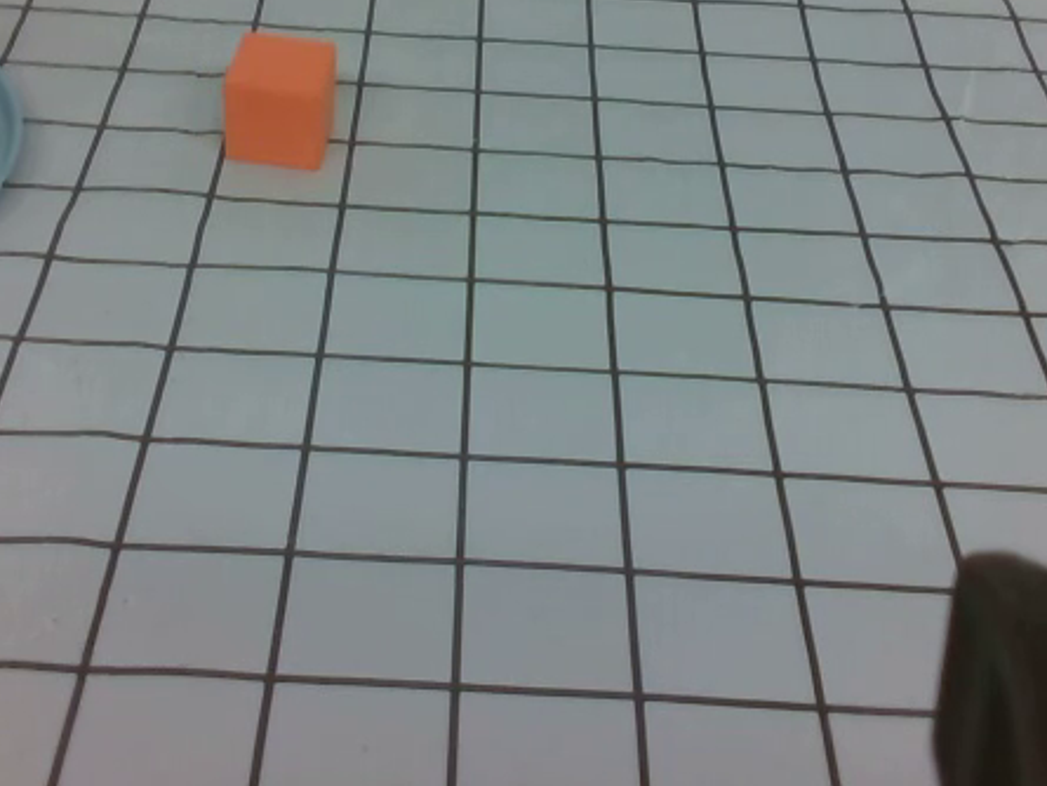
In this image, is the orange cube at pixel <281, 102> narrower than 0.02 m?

No.

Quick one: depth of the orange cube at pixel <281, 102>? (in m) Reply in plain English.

Judging by eye, the orange cube at pixel <281, 102> is 0.533 m from the camera.

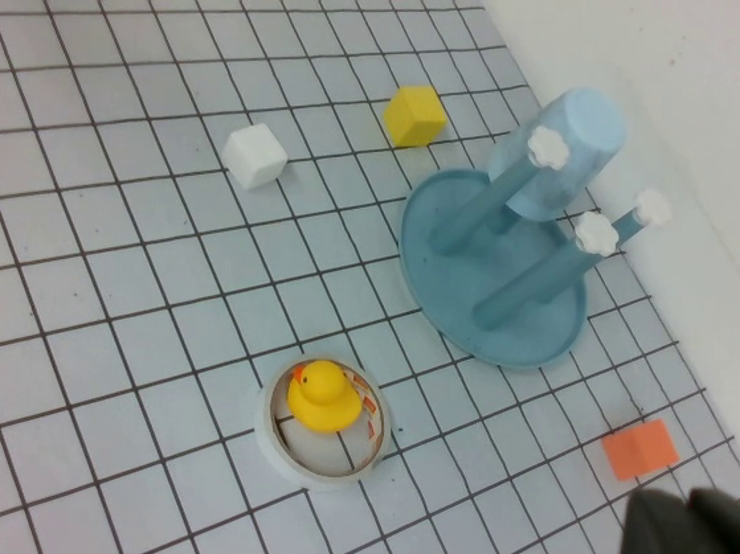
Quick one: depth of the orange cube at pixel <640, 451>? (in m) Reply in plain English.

Judging by eye, the orange cube at pixel <640, 451> is 0.632 m from the camera.

